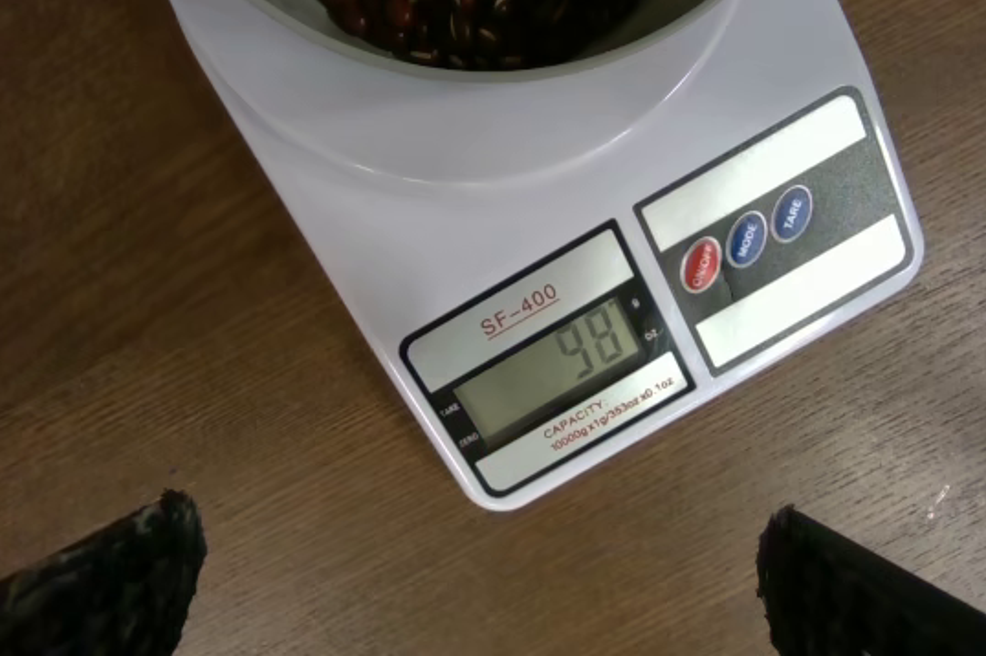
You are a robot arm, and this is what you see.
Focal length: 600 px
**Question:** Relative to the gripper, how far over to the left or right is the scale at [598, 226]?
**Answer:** right: 0.029 m

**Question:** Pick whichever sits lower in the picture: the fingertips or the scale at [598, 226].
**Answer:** the fingertips

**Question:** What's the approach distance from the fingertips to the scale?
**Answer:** 0.085 m

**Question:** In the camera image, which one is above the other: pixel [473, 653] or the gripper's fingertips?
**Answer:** the gripper's fingertips

